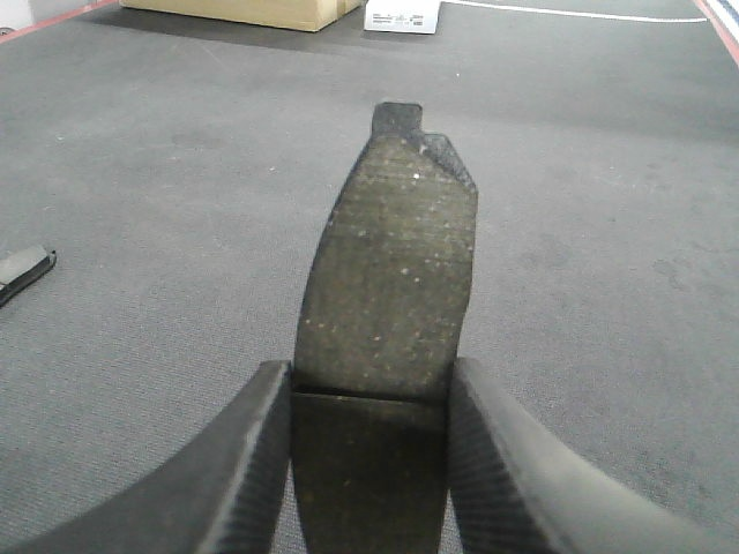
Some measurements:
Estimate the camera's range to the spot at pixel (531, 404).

39.9 centimetres

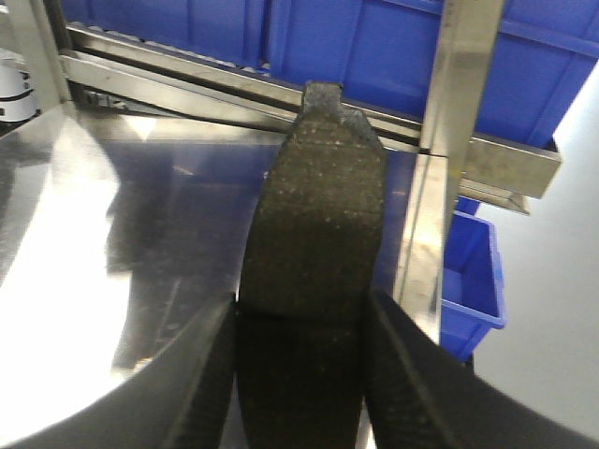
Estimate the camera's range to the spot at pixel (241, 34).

76.3 centimetres

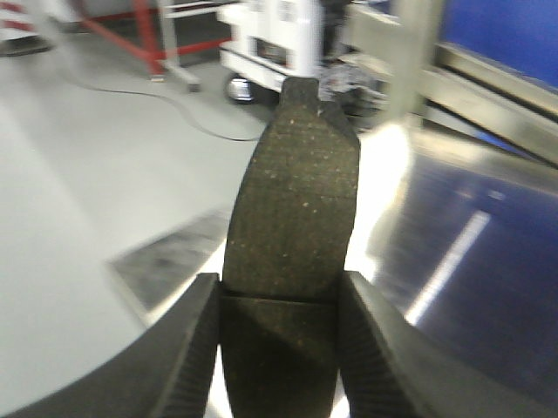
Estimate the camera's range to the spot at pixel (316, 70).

209.4 centimetres

